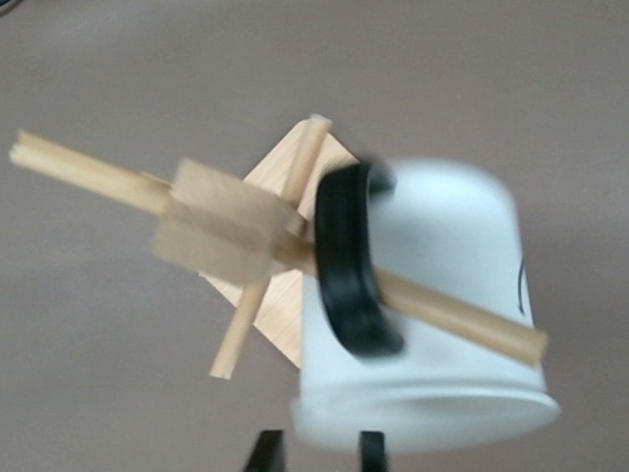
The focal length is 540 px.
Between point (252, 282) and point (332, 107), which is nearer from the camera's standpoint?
point (252, 282)

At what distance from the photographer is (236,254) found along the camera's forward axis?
0.468 ft

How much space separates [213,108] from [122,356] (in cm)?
22.9

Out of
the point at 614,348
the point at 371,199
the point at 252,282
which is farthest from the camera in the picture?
the point at 614,348

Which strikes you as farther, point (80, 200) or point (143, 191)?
point (80, 200)

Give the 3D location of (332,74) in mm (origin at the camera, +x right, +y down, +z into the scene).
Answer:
(17, -138, 479)

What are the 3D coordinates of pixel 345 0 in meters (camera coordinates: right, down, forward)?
(0.027, -0.202, 0.481)

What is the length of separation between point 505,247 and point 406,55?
330 mm

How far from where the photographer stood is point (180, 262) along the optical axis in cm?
14.4

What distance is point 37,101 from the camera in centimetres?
49.4

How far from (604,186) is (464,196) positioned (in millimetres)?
342

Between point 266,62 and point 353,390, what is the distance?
1.230 feet

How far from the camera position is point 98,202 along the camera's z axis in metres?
0.49

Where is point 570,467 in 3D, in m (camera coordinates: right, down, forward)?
(0.227, 0.204, 0.450)

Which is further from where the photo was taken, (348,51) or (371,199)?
(348,51)

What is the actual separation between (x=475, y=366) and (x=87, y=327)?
0.41 m

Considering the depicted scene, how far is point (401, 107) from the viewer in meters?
0.47

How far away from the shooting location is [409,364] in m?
0.17

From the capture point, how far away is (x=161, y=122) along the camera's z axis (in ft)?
1.59

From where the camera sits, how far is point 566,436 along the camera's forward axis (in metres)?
0.45

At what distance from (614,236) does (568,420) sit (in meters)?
0.17

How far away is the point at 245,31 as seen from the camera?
19.10 inches

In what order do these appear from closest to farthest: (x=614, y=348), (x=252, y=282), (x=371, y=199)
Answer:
1. (x=252, y=282)
2. (x=371, y=199)
3. (x=614, y=348)
